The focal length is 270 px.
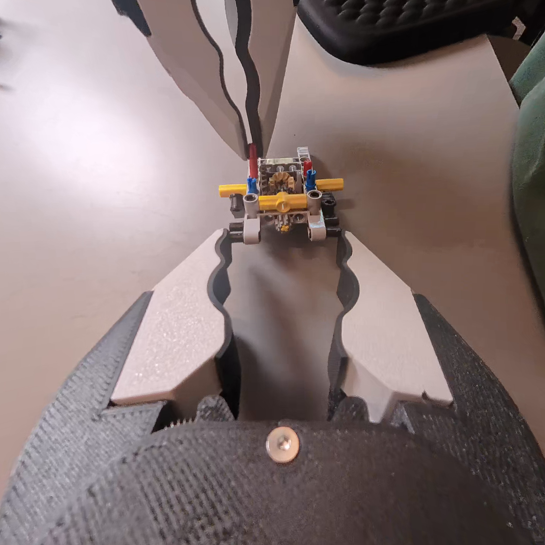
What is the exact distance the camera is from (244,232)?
0.430 feet

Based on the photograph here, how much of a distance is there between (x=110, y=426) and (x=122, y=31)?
0.32m

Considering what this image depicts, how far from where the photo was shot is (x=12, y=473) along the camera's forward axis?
13.4 cm

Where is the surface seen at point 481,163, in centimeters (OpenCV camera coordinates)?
(14.6, -7.6, 17.8)

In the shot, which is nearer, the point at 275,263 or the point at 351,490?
the point at 351,490

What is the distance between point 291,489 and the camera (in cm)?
4.7

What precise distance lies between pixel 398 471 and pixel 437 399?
0.02 meters

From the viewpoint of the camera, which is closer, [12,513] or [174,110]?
[12,513]

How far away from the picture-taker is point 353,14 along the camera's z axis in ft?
0.67

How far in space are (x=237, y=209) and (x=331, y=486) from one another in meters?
0.12

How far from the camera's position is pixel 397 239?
164 millimetres

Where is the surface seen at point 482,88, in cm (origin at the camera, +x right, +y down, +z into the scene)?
(16.6, -14.6, 20.0)

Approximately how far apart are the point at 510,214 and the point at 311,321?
0.480 feet

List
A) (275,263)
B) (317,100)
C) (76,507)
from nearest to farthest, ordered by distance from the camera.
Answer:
(76,507), (275,263), (317,100)

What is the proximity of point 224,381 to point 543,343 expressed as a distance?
171mm

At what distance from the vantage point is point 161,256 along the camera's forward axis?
16.8cm

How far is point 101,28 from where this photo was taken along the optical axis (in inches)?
9.43

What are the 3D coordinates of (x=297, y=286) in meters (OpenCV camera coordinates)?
(0.015, 0.007, 0.158)

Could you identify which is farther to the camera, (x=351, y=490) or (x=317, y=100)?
(x=317, y=100)

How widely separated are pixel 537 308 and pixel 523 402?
52 millimetres

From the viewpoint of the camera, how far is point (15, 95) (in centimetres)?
21.6

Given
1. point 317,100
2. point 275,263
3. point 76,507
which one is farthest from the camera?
point 317,100

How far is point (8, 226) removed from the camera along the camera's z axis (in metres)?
0.18
